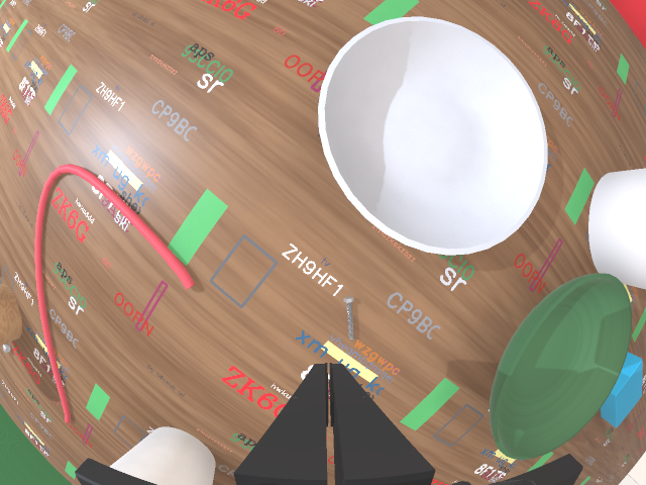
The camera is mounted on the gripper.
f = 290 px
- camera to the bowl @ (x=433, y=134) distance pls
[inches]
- approximately 5.8 in
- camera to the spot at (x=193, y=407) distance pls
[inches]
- approximately 6.5 in
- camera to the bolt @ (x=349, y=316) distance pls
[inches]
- approximately 6.1 in
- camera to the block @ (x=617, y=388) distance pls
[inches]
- approximately 5.6 in
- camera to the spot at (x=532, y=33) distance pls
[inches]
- approximately 5.6 in
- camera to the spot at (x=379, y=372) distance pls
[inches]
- approximately 6.4 in
